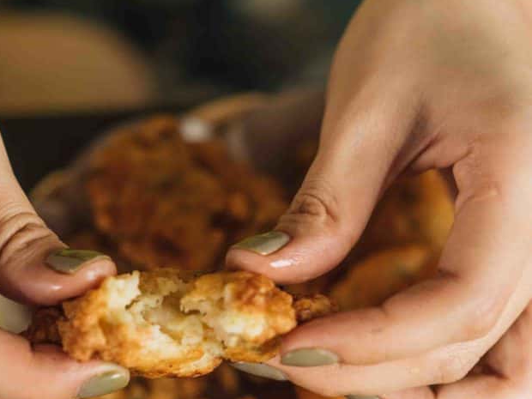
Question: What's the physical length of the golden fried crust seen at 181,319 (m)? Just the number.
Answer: 0.062

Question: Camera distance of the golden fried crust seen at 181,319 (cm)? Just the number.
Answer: 28.0

